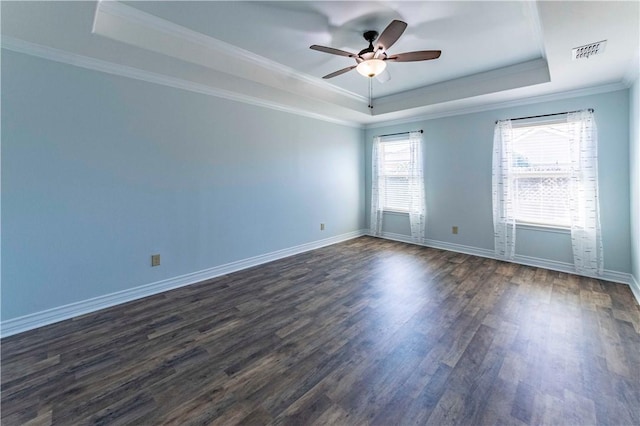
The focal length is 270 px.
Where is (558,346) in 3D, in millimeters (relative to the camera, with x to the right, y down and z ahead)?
(1861, 1042, 2080)

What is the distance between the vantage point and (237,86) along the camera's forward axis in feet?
11.0

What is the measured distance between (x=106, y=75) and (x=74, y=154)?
0.86 meters

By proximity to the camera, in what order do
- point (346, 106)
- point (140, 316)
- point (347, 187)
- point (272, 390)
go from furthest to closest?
point (347, 187) → point (346, 106) → point (140, 316) → point (272, 390)

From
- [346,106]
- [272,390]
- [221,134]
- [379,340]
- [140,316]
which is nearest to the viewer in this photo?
[272,390]

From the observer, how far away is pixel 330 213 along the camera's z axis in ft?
17.2

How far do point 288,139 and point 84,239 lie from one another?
293cm

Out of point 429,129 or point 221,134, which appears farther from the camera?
point 429,129

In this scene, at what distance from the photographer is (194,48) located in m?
2.65

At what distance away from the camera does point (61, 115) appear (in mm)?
2477

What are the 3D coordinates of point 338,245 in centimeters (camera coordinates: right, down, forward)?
(36, 63, 516)

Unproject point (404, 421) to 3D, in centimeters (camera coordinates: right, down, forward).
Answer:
(46, 113, 145)

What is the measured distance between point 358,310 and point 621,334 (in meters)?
2.16

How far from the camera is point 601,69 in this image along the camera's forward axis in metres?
2.83

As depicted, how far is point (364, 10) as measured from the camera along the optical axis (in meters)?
2.30

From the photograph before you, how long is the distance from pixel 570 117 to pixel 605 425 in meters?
3.63

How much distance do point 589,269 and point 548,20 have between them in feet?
10.3

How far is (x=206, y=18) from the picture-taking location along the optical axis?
2346mm

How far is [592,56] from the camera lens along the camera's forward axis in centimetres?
253

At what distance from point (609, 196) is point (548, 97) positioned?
150 centimetres

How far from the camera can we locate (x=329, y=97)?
13.5 ft

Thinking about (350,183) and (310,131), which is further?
(350,183)

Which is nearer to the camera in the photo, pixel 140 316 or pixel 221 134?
pixel 140 316
